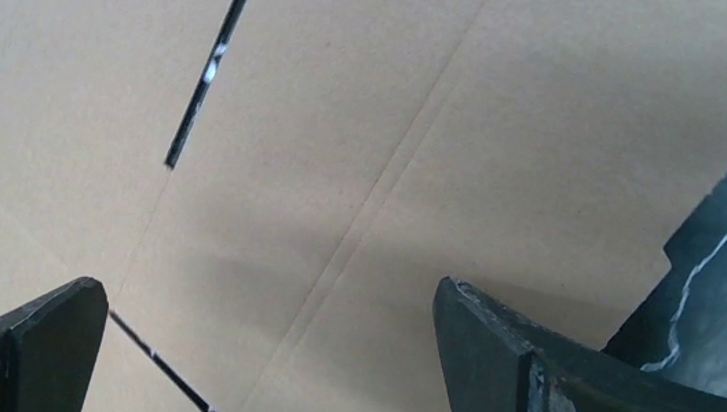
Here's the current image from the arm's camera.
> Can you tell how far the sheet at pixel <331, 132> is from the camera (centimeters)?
16.4 cm
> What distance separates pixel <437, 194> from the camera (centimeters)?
15.5 cm
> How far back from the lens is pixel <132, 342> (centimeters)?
20.3 cm
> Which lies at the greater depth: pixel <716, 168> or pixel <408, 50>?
Pixel <408, 50>
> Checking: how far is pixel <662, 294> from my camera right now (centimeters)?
13.8 cm
